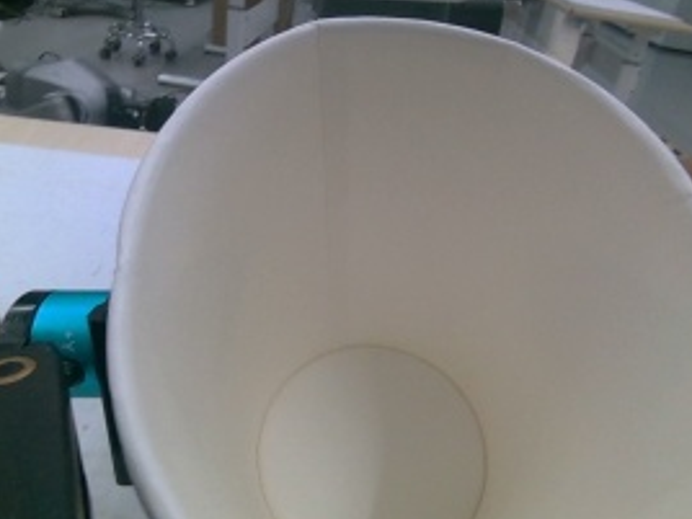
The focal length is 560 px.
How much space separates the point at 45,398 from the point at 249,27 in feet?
9.21

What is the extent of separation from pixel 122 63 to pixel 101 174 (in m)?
2.52

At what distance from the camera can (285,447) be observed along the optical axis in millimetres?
129

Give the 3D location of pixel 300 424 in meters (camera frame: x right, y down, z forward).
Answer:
(-0.011, 0.039, 0.134)

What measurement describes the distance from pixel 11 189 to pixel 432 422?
0.42 meters

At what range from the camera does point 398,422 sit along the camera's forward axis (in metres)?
0.14

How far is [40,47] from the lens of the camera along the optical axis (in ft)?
8.67

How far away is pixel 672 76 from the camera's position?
4387mm

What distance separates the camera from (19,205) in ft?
1.37

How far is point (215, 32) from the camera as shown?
3179 mm

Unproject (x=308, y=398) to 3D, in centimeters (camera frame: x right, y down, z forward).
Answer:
(-0.9, 3.4, 13.8)

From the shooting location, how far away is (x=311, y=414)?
0.447ft

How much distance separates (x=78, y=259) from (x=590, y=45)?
4.16m

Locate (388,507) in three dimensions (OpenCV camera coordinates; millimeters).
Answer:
(9, 53, 121)

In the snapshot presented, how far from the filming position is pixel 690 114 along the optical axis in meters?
3.58

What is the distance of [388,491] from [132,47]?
3.19 m

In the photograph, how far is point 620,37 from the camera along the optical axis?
11.368ft

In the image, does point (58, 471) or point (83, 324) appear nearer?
point (58, 471)

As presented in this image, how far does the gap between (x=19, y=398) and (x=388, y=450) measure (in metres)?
0.09
